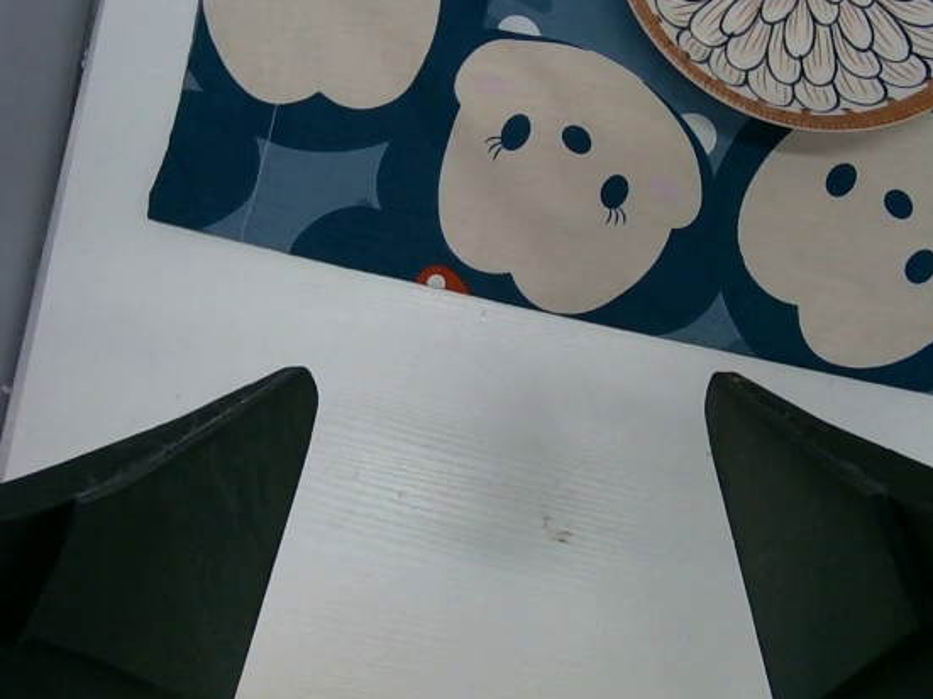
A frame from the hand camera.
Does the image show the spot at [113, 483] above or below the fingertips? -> Below.
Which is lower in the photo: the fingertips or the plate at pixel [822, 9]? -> The fingertips.
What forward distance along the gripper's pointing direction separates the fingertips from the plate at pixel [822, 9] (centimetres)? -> Roughly 24.1 centimetres.
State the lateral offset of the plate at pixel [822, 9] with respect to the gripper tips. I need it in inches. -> Right by 5.8 inches.
